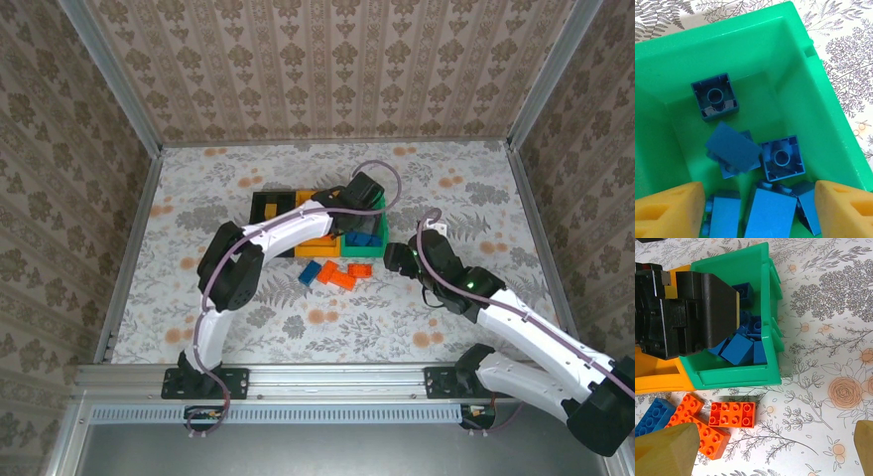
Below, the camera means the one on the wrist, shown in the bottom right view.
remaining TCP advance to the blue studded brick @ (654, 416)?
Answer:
5.8 in
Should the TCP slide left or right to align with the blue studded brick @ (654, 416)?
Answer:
left
